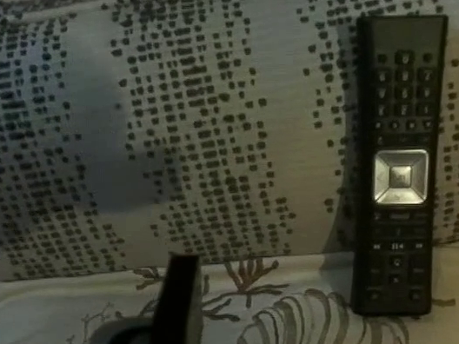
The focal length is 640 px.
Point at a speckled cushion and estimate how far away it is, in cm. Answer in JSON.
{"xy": [216, 119], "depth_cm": 39.9}
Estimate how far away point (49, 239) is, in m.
0.445
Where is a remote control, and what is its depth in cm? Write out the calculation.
Pixel: (400, 135)
Edge pixels: (395, 315), (402, 16)
Apparent size = √((402 - 395)² + (315 - 16)²) = 299 px
Physical size ≈ 18.7 cm
Depth = focal length · physical size / apparent size = 640 · 18.7 / 299 = 40.0 cm
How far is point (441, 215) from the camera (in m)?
0.431
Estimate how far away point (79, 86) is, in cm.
40.3
